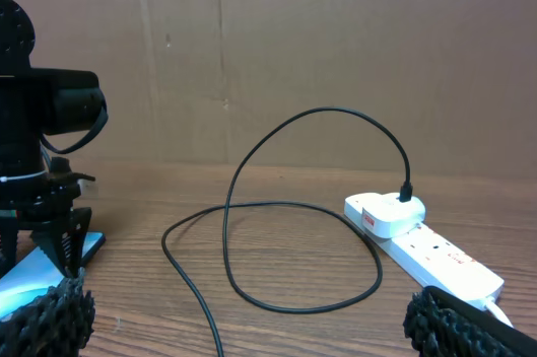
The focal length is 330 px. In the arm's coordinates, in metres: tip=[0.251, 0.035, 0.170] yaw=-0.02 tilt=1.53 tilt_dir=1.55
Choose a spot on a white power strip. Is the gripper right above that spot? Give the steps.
White power strip: pixel (435, 263)
Going straight down, the gripper lands: below the image
Offset right in the image ~ 0.176 m
Offset up in the image ~ 0.192 m
Image right, in the arm's axes = (cos(yaw), sin(yaw)) = (cos(-0.02), sin(-0.02)) = (1.000, -0.020)
Image up, in the arm's axes = (-sin(yaw), cos(yaw)) = (0.020, 1.000)
Move = offset right * image right + offset up * image up = 0.176 * (1.000, -0.020) + 0.192 * (0.020, 1.000) = (0.180, 0.188) m
Goal = tip + move = (0.251, 0.035) + (0.180, 0.188) = (0.431, 0.223) m
Distance to move = sqrt(0.180**2 + 0.188**2) = 0.260 m
Lined up (within 0.02 m)? 0.260 >= 0.02, so no
